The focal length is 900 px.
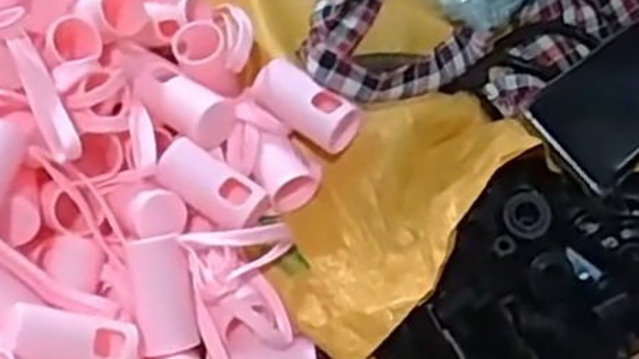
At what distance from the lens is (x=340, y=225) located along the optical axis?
0.535 m

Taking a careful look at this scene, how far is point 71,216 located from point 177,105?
0.087 metres

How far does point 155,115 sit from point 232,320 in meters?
0.133

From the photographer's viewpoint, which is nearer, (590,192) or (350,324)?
(350,324)

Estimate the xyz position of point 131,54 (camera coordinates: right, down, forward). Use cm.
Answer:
(-11.8, -7.9, 56.9)

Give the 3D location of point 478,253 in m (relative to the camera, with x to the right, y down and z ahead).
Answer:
(0.094, 0.044, 0.533)

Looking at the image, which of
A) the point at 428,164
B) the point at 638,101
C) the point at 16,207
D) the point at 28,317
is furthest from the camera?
the point at 638,101

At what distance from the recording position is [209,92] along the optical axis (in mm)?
529

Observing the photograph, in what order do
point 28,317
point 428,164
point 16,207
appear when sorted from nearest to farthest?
point 28,317
point 16,207
point 428,164

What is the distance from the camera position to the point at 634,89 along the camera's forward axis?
80.9 cm

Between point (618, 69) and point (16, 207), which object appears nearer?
point (16, 207)

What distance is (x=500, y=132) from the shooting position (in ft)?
1.788

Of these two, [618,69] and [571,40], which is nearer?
[571,40]

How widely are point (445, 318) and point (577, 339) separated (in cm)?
7.5

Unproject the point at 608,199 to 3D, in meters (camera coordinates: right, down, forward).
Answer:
(0.177, 0.012, 0.551)

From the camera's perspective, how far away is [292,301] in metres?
0.512

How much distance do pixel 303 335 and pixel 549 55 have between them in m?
0.270

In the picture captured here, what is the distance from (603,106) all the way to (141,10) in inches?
18.63

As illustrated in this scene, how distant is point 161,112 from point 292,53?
93 millimetres

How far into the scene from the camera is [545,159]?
55.9 cm

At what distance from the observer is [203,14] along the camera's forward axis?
58.4 cm

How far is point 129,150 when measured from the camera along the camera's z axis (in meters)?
0.527

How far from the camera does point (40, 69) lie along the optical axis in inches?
19.58
